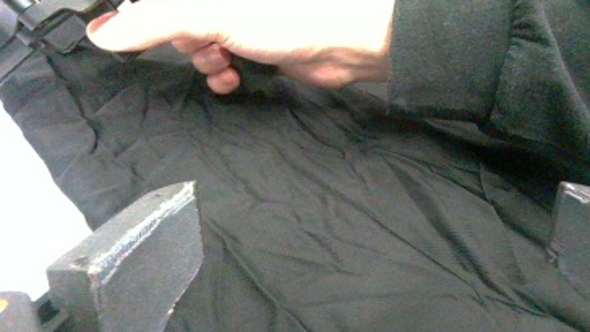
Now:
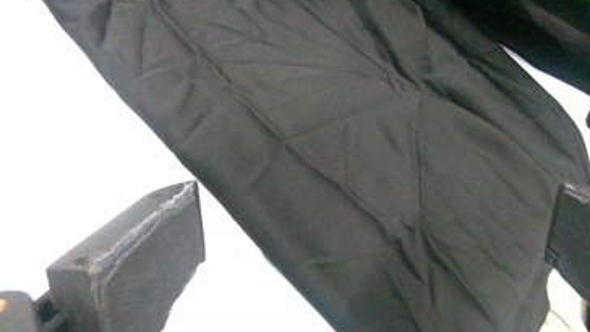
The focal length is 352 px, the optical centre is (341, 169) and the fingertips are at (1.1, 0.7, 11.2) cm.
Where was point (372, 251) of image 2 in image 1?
out of view
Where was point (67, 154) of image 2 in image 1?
out of view
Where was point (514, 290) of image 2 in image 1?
out of view
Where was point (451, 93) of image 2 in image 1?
[555, 309]
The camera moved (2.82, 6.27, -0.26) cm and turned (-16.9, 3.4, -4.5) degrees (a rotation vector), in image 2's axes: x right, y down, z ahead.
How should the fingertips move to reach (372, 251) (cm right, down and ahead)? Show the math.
In image 1: out of view, so can't triangulate
Depth by eye: about 12.8 cm
Right of the camera = (x - centre x) * depth / focal length = (372 - 341) * 12.8 / 352 = 1.1 cm
Down from the camera = (y - centre y) * depth / focal length = (251 - 169) * 12.8 / 352 = 3.0 cm
Offset = (right, down, depth) - fingertips = (1.1, 3.0, 12.8) - (1.1, 0.7, 11.2) = (0.0, 2.3, 1.6) cm
Between the fingers? no
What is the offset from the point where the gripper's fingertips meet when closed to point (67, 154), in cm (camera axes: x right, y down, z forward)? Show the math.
In image 1: out of view, so can't triangulate
Depth by eye: about 12.2 cm
Right of the camera = (x - centre x) * depth / focal length = (67 - 341) * 12.2 / 352 = -9.5 cm
Down from the camera = (y - centre y) * depth / focal length = (154 - 169) * 12.2 / 352 = -0.5 cm
Offset = (right, down, depth) - fingertips = (-9.5, -0.5, 12.2) - (1.1, 0.7, 11.2) = (-10.6, -1.2, 1.0) cm
Between the fingers? no
